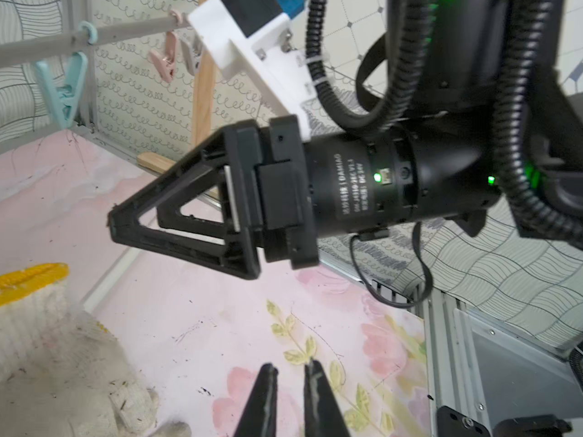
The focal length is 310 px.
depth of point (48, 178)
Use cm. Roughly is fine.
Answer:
46
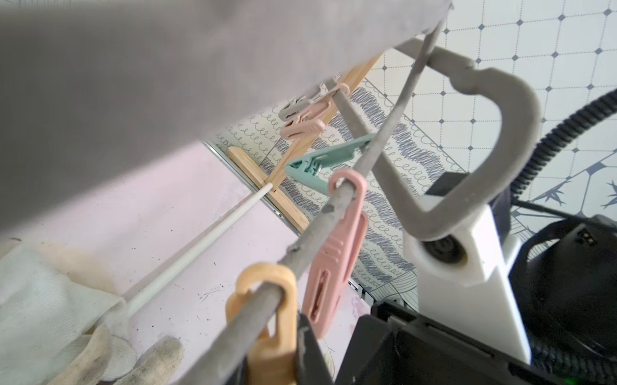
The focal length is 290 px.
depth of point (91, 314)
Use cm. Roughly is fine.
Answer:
25
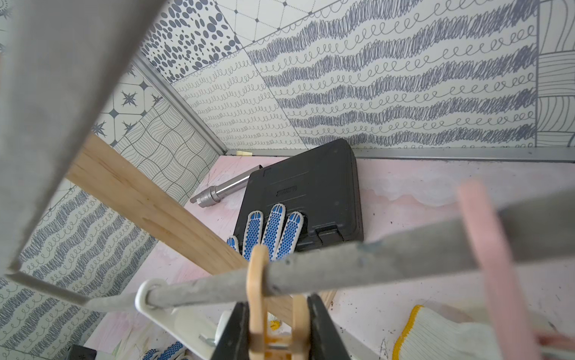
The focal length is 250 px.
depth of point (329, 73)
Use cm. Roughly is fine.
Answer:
44
